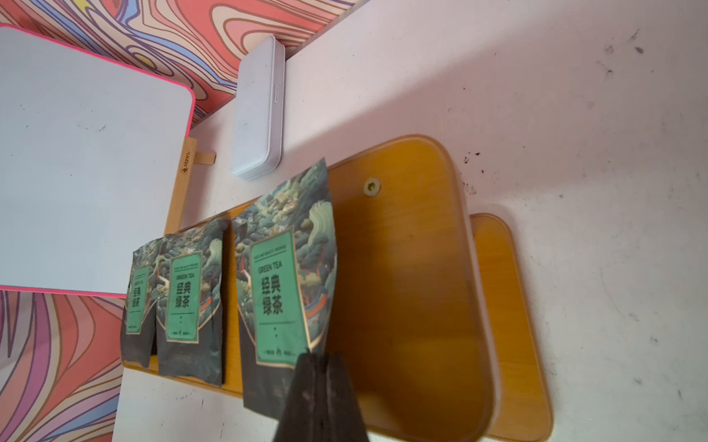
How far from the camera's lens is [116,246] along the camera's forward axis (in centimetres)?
40.3

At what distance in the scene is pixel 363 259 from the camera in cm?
11.2

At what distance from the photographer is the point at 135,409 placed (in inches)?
19.38

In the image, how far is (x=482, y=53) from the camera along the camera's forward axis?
9.92 inches

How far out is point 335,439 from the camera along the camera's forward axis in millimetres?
62

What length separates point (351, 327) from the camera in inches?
4.30

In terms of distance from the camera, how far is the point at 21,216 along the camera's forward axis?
34.7 centimetres

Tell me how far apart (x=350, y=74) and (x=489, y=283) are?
26.6 cm

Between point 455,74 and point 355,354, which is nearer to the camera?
point 355,354

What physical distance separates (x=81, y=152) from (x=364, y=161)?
0.506m

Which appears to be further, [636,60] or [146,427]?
[146,427]

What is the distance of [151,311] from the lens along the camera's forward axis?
0.196 metres

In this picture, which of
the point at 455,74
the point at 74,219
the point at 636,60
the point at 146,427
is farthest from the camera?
the point at 146,427

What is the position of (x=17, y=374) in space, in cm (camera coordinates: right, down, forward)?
(-61.9, 26.6, 46.4)

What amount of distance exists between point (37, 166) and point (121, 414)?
460 mm

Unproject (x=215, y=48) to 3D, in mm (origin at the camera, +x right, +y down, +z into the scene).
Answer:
(-235, -271, 442)

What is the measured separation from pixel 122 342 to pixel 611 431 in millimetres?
343

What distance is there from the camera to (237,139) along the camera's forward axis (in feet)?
1.339

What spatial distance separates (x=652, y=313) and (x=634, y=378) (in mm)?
34

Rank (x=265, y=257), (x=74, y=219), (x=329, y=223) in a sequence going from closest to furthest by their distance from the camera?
(x=329, y=223) → (x=265, y=257) → (x=74, y=219)

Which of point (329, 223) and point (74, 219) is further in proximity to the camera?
point (74, 219)

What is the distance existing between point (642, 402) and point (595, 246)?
0.079 m

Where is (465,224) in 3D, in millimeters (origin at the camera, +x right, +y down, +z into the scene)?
(36, 1, 96)
